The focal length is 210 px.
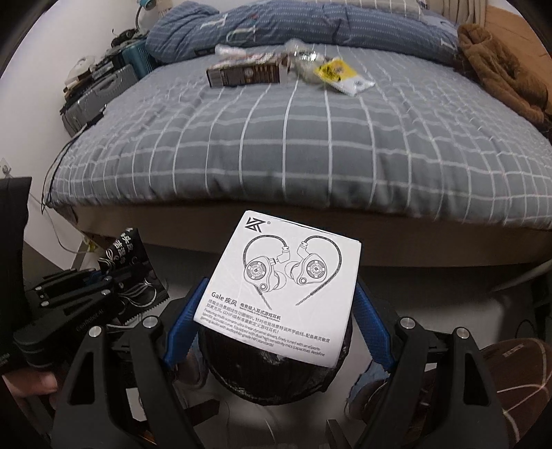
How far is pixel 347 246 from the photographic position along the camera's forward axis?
0.106 metres

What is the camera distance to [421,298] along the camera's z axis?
1.788ft

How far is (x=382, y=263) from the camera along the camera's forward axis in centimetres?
37.7

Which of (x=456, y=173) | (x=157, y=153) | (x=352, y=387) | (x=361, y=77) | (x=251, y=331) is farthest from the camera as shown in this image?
(x=352, y=387)

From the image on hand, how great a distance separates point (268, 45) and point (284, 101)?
76.7 cm

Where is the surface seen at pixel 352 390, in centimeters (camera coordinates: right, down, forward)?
(19.4, 45.3, 42.7)

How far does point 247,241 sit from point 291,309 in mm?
39

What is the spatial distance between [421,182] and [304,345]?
21.1 cm

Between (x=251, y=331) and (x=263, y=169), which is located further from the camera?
(x=263, y=169)

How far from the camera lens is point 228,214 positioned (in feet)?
1.036

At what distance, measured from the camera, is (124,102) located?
1.650ft

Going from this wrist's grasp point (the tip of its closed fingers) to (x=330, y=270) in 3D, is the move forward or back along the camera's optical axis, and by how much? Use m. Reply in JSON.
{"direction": "back", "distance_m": 0.030}

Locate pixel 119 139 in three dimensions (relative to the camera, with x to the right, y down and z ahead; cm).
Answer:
(-31.1, -16.4, 29.8)

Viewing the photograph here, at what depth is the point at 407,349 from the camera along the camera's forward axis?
53mm

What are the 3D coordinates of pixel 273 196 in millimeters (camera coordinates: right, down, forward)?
(-9, -32, 240)

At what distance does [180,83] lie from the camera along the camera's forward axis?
0.443 m

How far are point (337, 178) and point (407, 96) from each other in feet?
0.824

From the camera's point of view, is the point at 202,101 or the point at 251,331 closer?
the point at 251,331

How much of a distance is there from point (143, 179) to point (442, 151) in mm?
406

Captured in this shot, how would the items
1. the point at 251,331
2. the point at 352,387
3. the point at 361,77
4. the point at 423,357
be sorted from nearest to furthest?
the point at 423,357, the point at 251,331, the point at 361,77, the point at 352,387

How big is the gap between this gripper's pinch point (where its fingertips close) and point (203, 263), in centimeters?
65.8

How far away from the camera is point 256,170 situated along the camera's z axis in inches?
8.88

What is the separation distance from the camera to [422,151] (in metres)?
0.197

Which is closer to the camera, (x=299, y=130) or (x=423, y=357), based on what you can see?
(x=423, y=357)

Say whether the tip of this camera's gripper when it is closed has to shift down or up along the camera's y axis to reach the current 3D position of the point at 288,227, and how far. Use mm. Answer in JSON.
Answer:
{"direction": "up", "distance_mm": 35}

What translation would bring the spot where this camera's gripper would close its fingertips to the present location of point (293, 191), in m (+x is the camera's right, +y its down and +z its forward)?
(0.012, -0.072, 0.098)

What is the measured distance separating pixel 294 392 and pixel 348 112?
0.429 m
